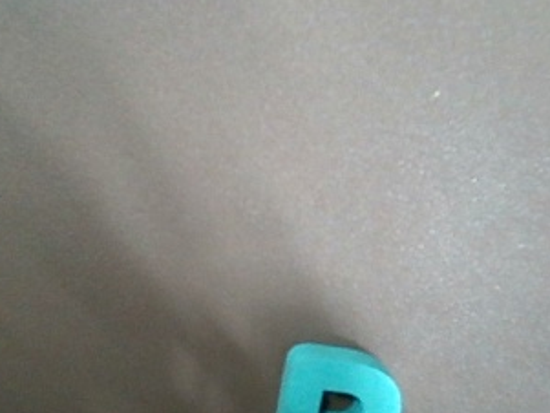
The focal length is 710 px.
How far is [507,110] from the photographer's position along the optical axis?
144mm

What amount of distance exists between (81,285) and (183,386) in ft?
0.101

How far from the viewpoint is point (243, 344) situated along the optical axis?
0.150m

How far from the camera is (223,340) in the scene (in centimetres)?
15.0

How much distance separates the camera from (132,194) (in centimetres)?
14.3

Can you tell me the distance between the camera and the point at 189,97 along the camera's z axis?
0.140 metres

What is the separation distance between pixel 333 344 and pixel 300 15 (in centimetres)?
6.7

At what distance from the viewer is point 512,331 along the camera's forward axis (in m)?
0.153

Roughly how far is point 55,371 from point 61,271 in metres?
0.023

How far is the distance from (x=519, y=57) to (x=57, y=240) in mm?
99

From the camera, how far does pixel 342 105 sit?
142 millimetres

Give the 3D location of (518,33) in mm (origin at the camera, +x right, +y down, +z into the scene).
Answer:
(47, -33, 141)

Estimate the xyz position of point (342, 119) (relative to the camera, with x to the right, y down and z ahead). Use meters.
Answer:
(0.013, -0.017, 0.142)

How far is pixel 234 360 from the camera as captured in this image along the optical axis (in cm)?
15.1

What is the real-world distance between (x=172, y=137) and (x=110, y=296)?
0.036 metres

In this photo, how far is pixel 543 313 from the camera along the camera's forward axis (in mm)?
152

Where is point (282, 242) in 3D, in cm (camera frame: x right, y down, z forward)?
(0.1, 0.8, 14.6)

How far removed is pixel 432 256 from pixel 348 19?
0.167ft
